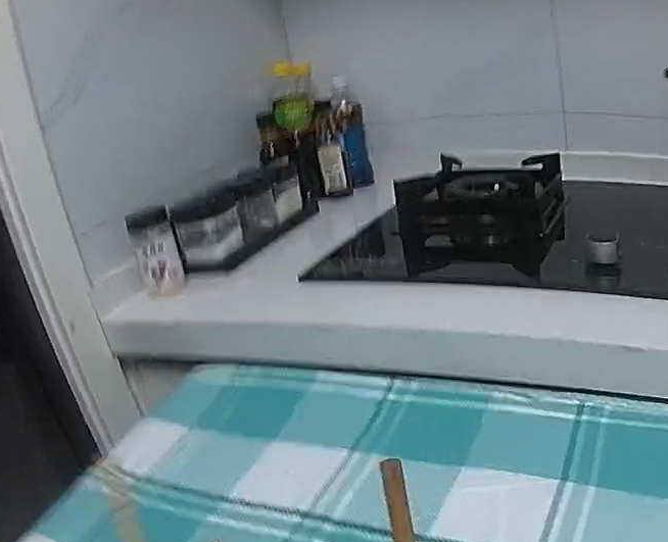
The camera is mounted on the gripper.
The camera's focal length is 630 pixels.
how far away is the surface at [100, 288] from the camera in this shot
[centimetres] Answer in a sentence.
Looking through the camera, the surface at [100, 288] is about 77.5 centimetres away.
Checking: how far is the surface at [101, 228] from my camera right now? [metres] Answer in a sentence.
From the viewpoint of this photo, the surface at [101, 228] is 0.778 metres away.
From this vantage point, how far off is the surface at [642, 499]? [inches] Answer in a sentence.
The surface at [642, 499] is at a depth of 14.7 inches.
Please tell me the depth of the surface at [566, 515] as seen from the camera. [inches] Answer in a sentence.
The surface at [566, 515] appears at a camera distance of 14.8 inches.
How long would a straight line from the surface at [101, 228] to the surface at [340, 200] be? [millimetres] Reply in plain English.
Straight-line distance, the surface at [101, 228] to the surface at [340, 200]: 416 millimetres.
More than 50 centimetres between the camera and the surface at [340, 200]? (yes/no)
Yes
